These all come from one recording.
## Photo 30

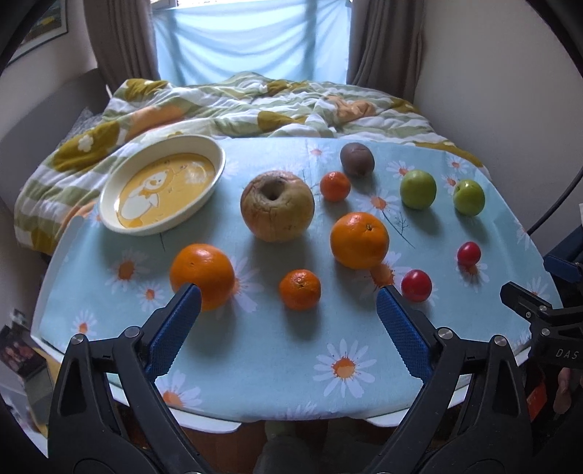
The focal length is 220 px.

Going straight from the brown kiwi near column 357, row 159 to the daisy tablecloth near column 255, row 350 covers 10.2 inches.
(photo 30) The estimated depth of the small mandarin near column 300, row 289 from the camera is 7.0 inches.
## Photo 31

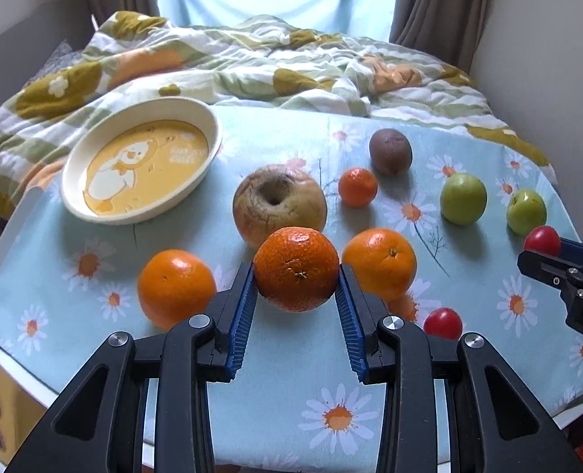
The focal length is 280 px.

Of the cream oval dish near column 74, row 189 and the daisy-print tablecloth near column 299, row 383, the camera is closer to the daisy-print tablecloth.
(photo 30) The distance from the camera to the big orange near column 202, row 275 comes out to 6.4 inches.
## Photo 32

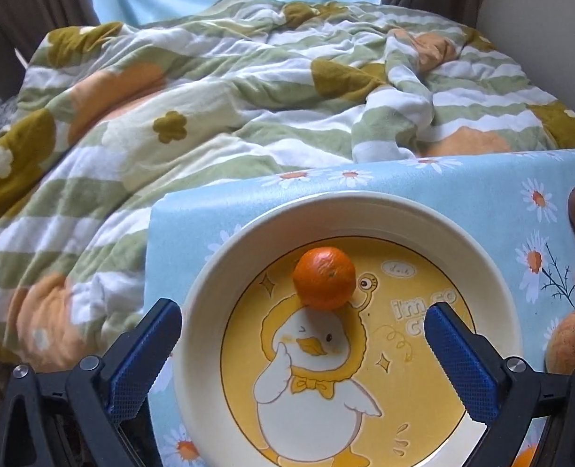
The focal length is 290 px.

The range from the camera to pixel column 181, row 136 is 19.6 inches.
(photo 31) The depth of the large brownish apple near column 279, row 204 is 7.9 inches.
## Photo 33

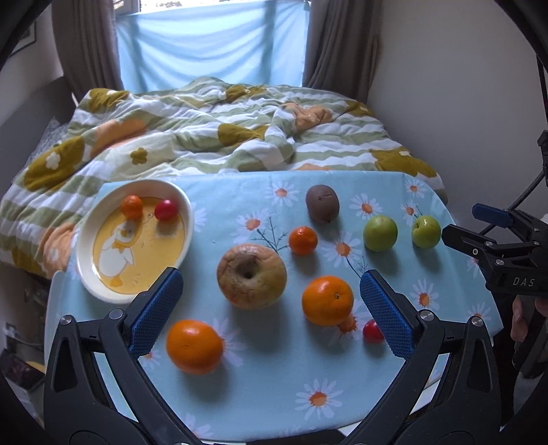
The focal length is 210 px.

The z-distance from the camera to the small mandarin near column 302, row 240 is 10.1 inches.
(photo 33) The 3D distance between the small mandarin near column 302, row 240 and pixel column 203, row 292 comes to 5.4 inches.
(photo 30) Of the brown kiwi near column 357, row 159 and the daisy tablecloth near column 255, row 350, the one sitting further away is the brown kiwi.
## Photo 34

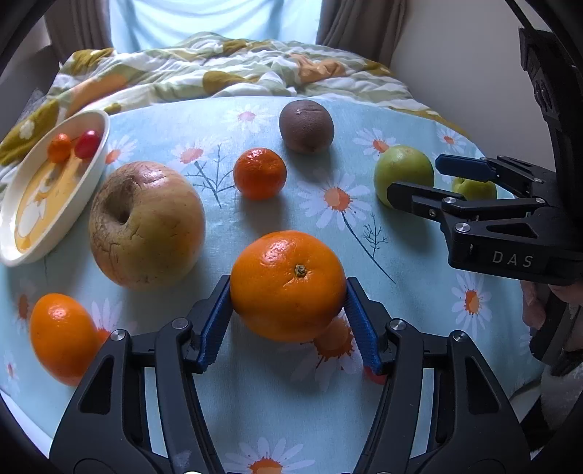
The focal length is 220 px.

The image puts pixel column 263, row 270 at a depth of 3.7 inches.
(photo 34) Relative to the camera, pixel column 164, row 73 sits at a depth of 22.8 inches.
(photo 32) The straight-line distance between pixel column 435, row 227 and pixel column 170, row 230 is 7.5 inches.
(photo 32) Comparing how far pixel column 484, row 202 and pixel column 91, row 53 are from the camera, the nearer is pixel column 484, row 202.
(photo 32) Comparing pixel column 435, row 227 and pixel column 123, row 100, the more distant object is pixel column 123, row 100.
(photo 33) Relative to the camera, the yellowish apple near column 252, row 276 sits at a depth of 7.9 inches.
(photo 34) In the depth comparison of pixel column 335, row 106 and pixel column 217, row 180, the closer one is pixel column 217, row 180.
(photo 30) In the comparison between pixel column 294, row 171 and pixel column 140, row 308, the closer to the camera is pixel column 140, row 308.
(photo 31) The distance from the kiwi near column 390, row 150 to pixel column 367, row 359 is 9.8 inches.
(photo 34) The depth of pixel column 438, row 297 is 5.6 inches.
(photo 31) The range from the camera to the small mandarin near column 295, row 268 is 4.0 inches.
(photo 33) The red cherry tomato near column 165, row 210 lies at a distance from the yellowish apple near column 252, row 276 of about 6.4 inches.
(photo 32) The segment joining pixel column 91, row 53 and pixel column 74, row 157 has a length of 13.5 inches.
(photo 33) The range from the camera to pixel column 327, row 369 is 7.2 inches.
